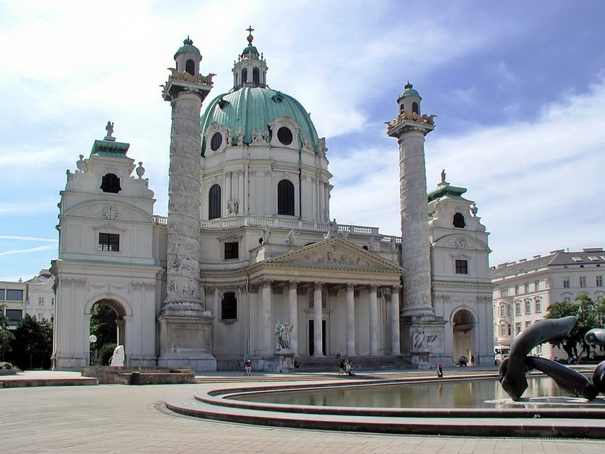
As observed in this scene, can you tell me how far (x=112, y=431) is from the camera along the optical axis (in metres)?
14.9

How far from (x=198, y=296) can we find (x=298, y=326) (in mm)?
9120

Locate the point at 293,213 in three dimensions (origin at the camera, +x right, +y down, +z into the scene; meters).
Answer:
(-0.87, -1.27, 65.25)

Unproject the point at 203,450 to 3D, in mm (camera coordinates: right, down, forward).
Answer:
(-1719, 3870, 12115)

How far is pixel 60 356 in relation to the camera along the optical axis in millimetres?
49755

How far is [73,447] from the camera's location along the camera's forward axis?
1251 centimetres

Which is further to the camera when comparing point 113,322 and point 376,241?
point 113,322

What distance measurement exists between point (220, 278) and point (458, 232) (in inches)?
947

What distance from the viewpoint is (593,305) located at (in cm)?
7611

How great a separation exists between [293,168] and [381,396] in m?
42.9

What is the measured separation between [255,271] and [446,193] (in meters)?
23.7

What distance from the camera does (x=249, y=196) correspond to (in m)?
63.8

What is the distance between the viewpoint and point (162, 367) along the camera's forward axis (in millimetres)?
39363

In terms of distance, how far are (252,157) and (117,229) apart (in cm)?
1634

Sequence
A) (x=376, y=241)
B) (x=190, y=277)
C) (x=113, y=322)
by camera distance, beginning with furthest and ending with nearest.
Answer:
(x=113, y=322), (x=376, y=241), (x=190, y=277)

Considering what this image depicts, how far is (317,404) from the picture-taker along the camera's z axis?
2147 centimetres

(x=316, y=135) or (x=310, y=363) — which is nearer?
(x=310, y=363)

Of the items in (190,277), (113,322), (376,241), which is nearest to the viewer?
(190,277)

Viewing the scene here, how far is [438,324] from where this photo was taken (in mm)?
58518

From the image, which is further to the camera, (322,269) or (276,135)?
(276,135)

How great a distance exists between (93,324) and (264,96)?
3003 cm

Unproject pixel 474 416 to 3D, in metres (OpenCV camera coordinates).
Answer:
(3.81, 4.19, 15.50)

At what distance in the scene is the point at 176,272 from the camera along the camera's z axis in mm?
51173
